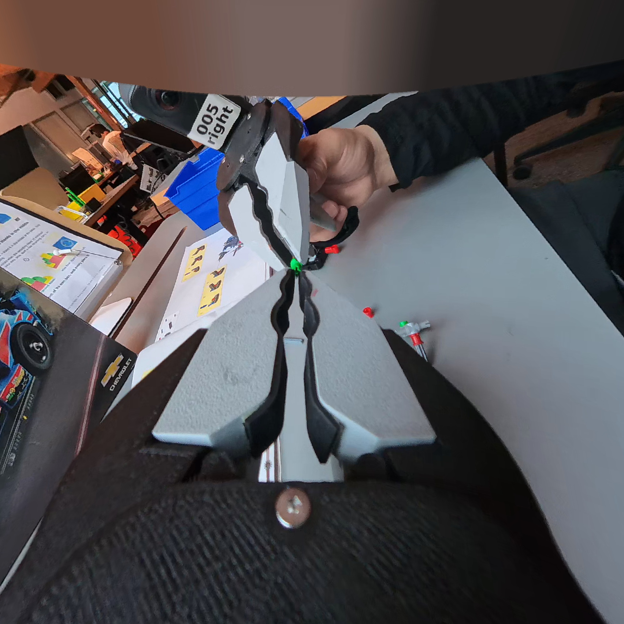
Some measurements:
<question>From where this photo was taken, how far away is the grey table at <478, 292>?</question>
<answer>23 centimeters</answer>
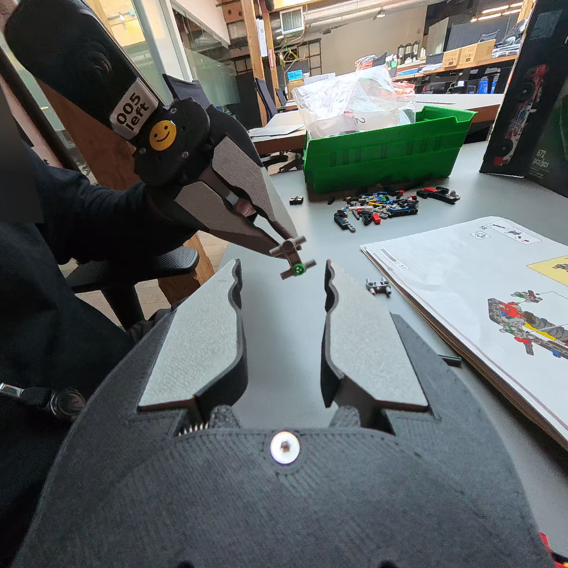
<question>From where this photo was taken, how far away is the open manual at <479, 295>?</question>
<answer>22 centimeters</answer>
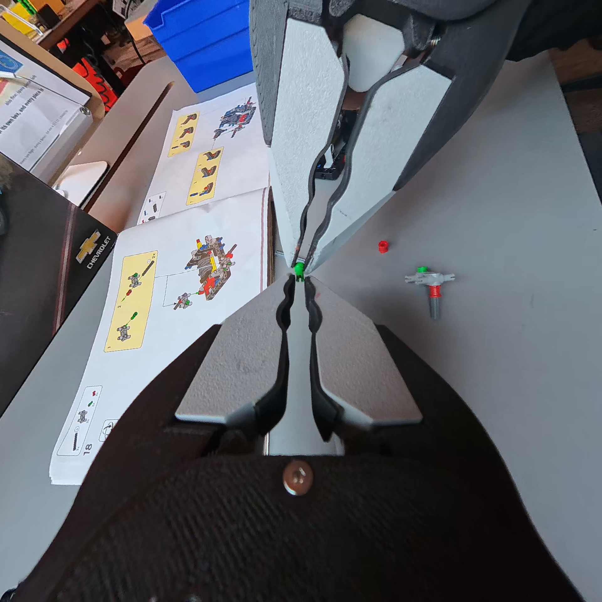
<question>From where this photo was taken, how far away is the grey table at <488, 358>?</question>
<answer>15 centimeters</answer>
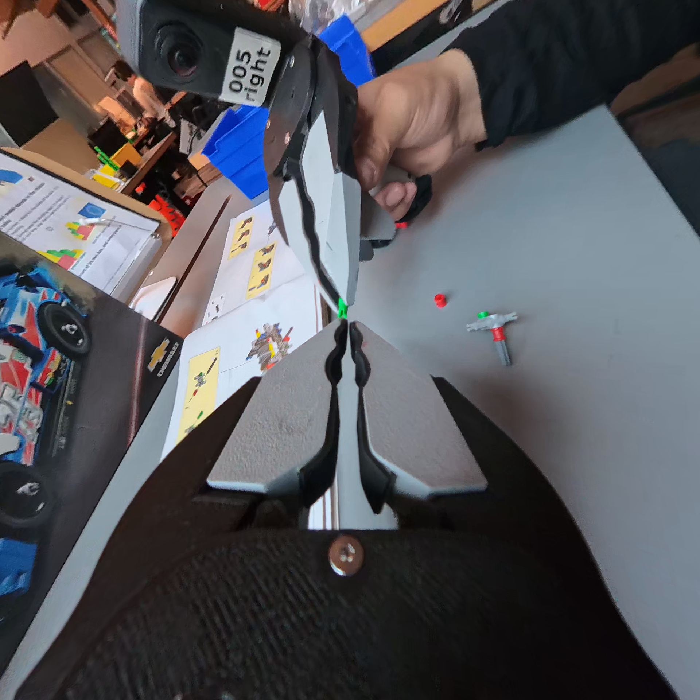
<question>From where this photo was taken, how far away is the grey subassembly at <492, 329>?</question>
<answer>18 centimeters</answer>
